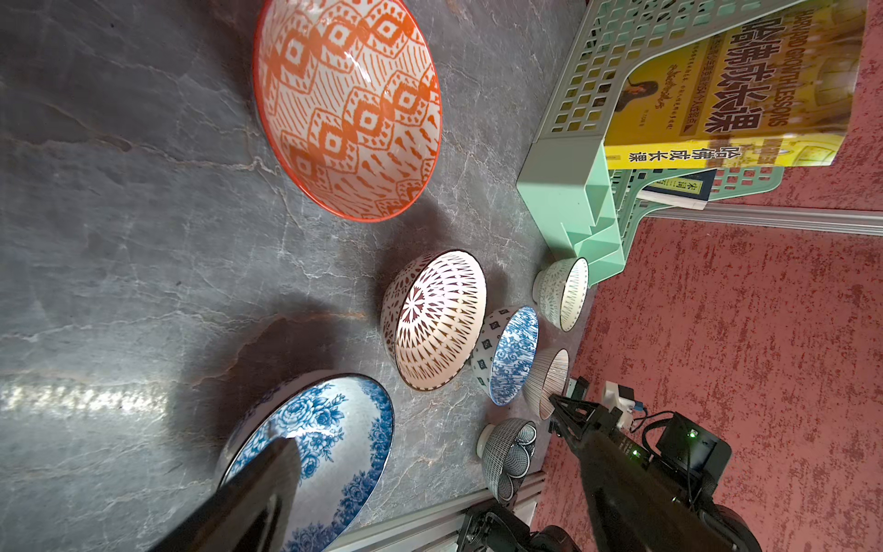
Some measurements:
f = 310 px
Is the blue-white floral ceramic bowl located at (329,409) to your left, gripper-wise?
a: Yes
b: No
a
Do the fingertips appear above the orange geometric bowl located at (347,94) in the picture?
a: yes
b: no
b
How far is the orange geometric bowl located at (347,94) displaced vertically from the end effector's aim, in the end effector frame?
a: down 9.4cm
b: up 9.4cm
b
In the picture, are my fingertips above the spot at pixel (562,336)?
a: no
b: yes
a
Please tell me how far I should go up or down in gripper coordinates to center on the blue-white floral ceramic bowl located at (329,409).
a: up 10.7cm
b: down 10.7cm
b
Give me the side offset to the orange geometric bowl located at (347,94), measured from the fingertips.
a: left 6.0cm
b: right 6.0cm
a
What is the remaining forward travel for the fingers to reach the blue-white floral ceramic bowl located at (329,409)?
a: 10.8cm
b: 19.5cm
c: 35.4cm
a
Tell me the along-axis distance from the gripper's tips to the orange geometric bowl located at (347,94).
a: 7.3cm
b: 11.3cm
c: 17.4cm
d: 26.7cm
c
